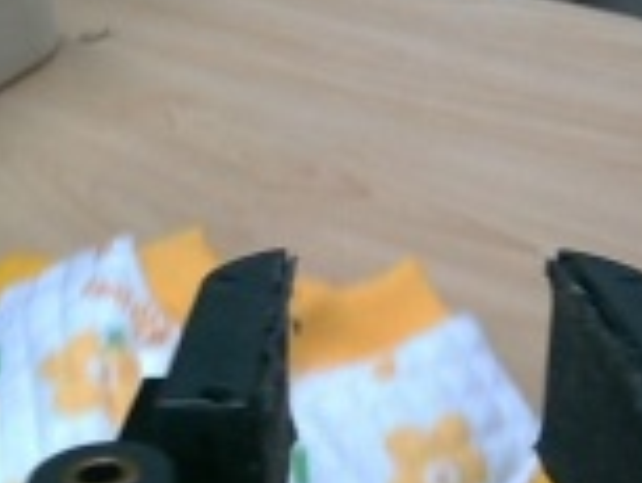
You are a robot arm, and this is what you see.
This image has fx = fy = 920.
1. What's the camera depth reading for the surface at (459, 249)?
Approximately 329 mm.
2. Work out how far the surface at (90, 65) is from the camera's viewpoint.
Approximately 450 mm.
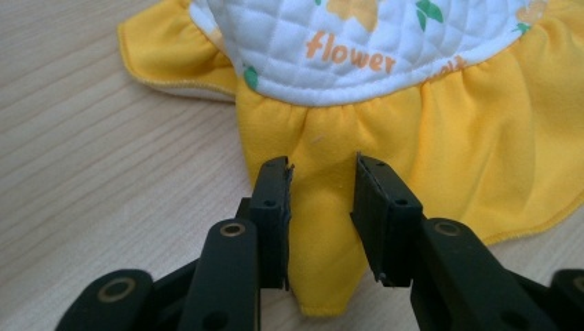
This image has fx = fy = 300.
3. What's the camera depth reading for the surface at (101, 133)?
Approximately 122 mm.
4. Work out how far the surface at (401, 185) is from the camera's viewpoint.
Approximately 78 mm.
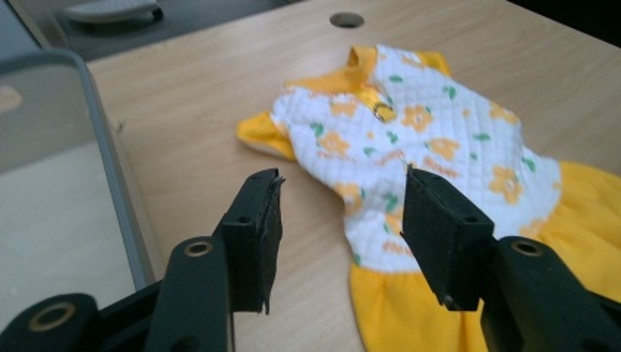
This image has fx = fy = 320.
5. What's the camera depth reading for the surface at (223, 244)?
Approximately 71 mm.
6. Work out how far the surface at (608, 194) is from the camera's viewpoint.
Approximately 250 mm.
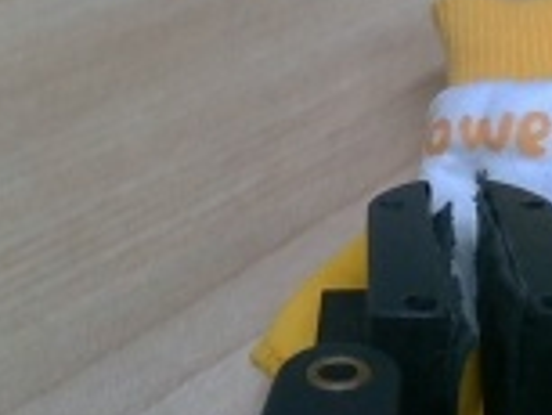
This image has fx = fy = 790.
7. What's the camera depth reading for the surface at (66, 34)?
Approximately 157 mm.
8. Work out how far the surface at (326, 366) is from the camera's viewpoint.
Approximately 72 mm.
